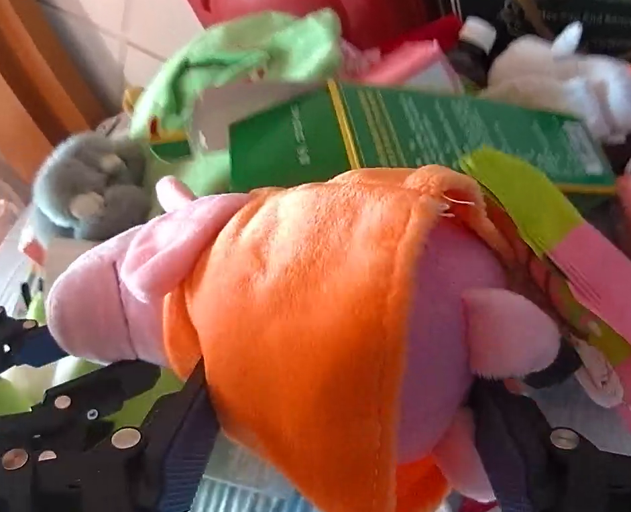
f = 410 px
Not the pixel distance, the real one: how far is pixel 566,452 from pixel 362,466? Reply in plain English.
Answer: Roughly 43 millimeters in a straight line.
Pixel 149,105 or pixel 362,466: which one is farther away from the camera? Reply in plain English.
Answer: Pixel 149,105 is farther.
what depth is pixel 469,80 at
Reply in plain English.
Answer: About 261 millimeters from the camera.
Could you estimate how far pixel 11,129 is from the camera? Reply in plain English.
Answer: Around 772 millimeters.
